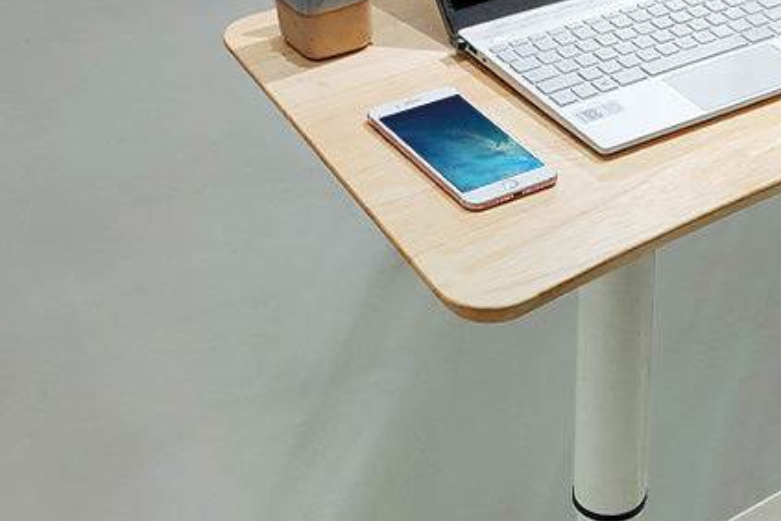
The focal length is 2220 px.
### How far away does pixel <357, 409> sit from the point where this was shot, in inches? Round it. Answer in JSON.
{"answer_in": 95}

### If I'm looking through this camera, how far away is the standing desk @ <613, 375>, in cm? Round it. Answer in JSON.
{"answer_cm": 208}

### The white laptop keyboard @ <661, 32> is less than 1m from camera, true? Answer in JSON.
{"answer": false}

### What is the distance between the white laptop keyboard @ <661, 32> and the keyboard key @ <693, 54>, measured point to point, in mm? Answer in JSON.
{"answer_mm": 41}

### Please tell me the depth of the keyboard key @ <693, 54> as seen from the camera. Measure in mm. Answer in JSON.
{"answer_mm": 1891}

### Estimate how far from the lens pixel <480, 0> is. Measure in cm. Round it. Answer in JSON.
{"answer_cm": 191}

